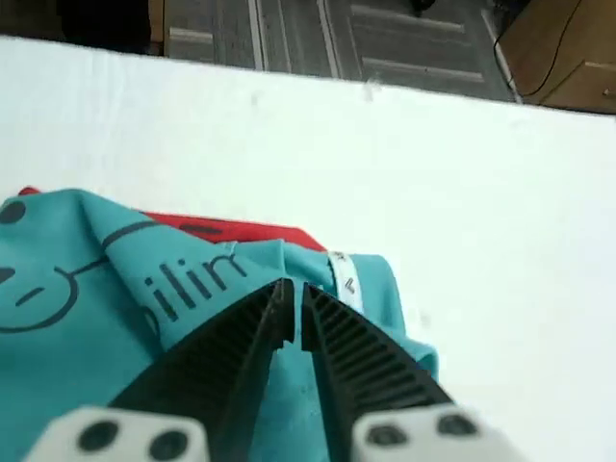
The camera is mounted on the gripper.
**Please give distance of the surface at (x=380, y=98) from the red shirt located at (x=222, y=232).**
15.2 centimeters

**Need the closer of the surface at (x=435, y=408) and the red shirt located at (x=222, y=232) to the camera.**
The surface at (x=435, y=408)

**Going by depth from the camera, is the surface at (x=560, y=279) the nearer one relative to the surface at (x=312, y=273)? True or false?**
False

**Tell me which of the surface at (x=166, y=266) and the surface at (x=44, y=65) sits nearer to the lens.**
The surface at (x=166, y=266)

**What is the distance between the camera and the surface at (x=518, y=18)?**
162.1 centimeters

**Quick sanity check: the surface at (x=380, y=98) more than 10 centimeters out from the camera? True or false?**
True

